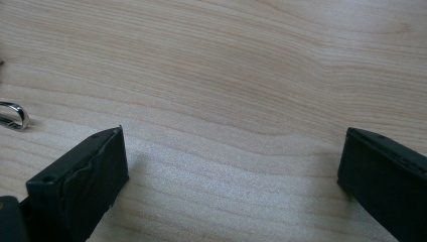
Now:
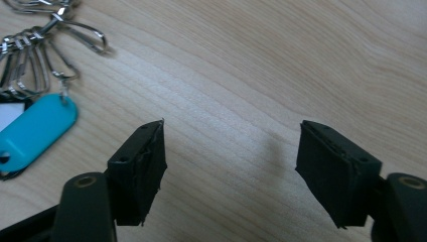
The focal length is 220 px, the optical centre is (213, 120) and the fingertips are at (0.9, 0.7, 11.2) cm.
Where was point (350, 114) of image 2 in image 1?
[328, 119]
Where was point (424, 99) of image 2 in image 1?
[394, 84]
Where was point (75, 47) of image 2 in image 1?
out of view
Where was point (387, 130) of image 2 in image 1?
[374, 126]
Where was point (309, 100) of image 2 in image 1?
[277, 117]
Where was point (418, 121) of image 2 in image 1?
[400, 107]
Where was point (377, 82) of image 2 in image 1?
[340, 80]
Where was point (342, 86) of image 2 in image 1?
[306, 93]
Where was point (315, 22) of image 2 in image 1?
[256, 42]
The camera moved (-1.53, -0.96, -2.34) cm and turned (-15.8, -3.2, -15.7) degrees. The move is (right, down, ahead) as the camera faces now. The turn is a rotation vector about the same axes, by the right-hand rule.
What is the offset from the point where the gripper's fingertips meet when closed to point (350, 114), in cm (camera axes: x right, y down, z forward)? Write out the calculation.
Match in image 1: (328, 119)
Lens distortion: small
Corrected for the turn = (328, 119) rotated by (15.8, 3.2, 15.7) degrees = (351, 92)
Parallax in y = 92 - 114 = -22 px
Pixels from centre = 92 - 120 = -28 px
Depth = (focal length * move down - pixels from centre * move ahead) / parallax = (220 * (-0.96) - (-28) * (-2.34)) / (-22) = (-211.2 - 65.52) / (-22) = -276.72 / (-22) = 12.6 cm
Right of the camera = (x - centre x) * depth / focal length = (350 - 213) * 12.6 / 220 = 7.8 cm
Down from the camera = (y - centre y) * depth / focal length = (114 - 120) * 12.6 / 220 = -0.3 cm
From the fingertips = (right, down, depth) - fingertips = (7.8, -0.3, 12.6) - (0.9, 0.7, 11.2) = (6.9, -1.0, 1.4) cm
If I closed now, would that point be between the fingertips? no
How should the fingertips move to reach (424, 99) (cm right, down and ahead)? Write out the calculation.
Match in image 1: (394, 84)
Lens distortion: small
Corrected for the turn = (394, 84) rotated by (15.8, 3.2, 15.7) degrees = (439, 74)
Parallax in y = 74 - 99 = -25 px
Pixels from centre = 74 - 120 = -46 px
Depth = (focal length * move down - pixels from centre * move ahead) / parallax = (220 * (-0.96) - (-46) * (-2.34)) / (-25) = (-211.2 - 107.64) / (-25) = -318.84 / (-25) = 12.8 cm
Right of the camera = (x - centre x) * depth / focal length = (424 - 213) * 12.8 / 220 = 12.3 cm
Down from the camera = (y - centre y) * depth / focal length = (99 - 120) * 12.8 / 220 = -1.2 cm
From the fingertips = (right, down, depth) - fingertips = (12.3, -1.2, 12.8) - (0.9, 0.7, 11.2) = (11.4, -1.9, 1.6) cm
If I closed now, would that point be between the fingertips? no
